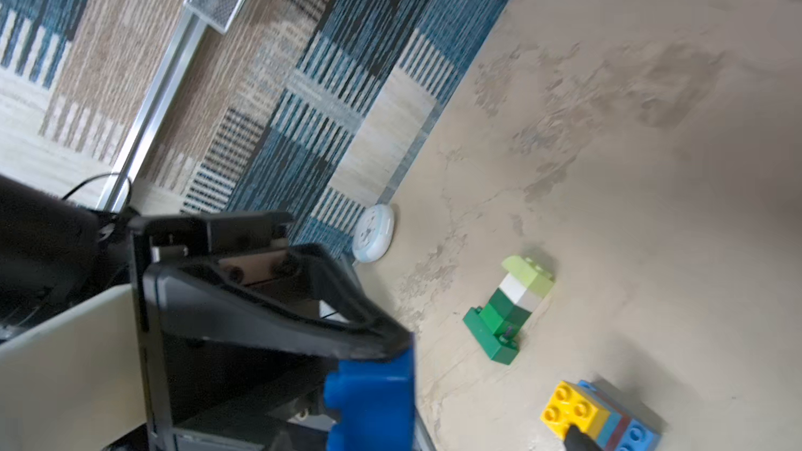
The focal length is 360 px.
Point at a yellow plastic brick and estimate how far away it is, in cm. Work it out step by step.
Location: (571, 407)
Edge pixels: (560, 437), (586, 396)
Span in pixels = √((586 − 560)² + (437 − 396)²) = 49 px
True span ≈ 3.2 cm
Depth = focal length × true span / span in pixels = 360 × 3.2 / 49 = 23.5 cm
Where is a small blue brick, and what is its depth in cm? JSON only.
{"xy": [639, 441], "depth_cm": 26.0}
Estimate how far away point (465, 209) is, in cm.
53.3
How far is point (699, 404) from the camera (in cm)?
26.1
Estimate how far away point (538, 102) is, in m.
0.497
